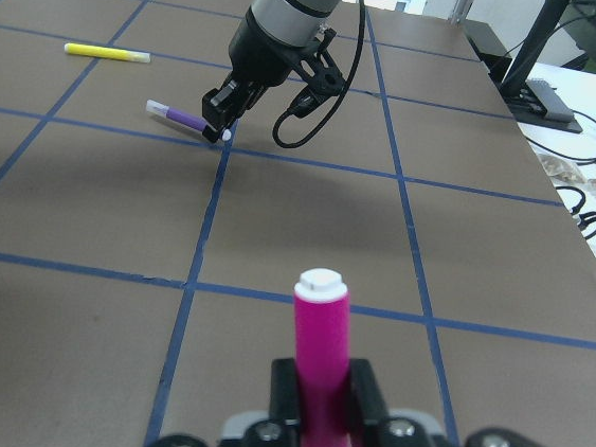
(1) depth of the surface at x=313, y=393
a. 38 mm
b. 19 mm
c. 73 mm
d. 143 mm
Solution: d
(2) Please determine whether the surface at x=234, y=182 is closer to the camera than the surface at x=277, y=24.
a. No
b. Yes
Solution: a
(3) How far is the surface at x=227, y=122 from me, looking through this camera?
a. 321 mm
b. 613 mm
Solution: b
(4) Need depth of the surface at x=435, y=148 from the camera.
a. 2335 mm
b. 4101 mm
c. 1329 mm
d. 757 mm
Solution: d
